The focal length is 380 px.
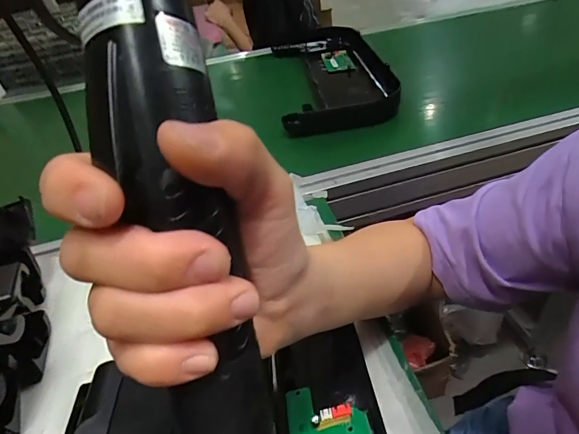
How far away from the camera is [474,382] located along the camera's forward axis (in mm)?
1035

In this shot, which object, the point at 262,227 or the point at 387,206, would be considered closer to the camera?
the point at 262,227

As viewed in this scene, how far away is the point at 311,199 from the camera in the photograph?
1.606ft

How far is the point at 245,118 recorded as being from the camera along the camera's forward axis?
864 mm

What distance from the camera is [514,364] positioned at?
3.383 ft

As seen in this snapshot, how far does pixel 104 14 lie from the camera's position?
0.403ft

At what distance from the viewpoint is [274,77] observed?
85.1 cm

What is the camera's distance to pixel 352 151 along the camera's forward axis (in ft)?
2.311

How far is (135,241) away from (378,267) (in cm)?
17.5

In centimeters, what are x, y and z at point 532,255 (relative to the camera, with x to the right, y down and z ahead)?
(16.7, 2.6, 25.2)

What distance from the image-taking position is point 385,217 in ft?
1.829

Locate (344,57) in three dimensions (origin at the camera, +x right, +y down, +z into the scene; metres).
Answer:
(0.123, -0.358, 0.850)

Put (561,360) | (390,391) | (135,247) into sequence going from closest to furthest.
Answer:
(135,247) → (390,391) → (561,360)

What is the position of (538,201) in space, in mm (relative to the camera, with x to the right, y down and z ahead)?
(169, -10, 249)

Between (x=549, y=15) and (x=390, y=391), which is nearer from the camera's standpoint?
(x=390, y=391)

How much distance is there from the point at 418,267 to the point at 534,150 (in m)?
0.373

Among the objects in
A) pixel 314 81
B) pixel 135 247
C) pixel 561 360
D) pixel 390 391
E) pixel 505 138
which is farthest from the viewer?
pixel 561 360

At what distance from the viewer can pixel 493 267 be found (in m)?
0.279

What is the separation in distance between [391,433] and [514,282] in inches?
5.60

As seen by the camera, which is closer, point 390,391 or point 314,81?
point 390,391

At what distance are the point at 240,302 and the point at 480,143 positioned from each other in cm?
50.7

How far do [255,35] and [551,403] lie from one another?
56.34 inches

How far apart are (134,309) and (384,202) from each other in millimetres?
470
